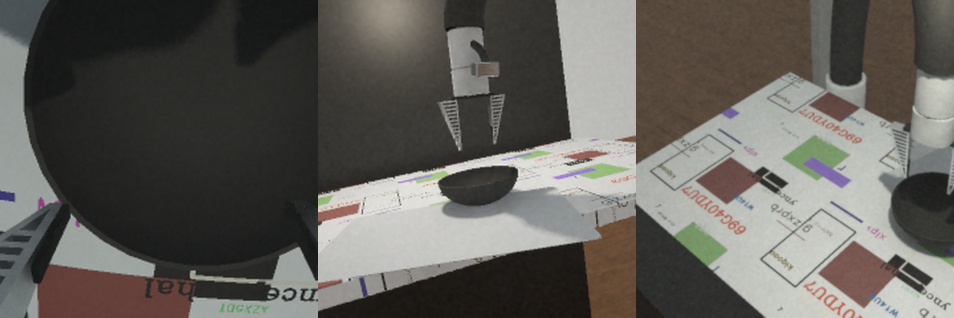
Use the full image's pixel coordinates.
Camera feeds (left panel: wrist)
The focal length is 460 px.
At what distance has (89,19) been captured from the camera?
7.44 inches

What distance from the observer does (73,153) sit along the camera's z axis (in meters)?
0.204

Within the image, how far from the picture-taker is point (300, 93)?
214 mm

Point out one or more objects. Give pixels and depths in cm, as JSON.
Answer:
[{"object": "bowl", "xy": [208, 87], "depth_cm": 21.7}]

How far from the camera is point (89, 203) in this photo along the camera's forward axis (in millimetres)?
202
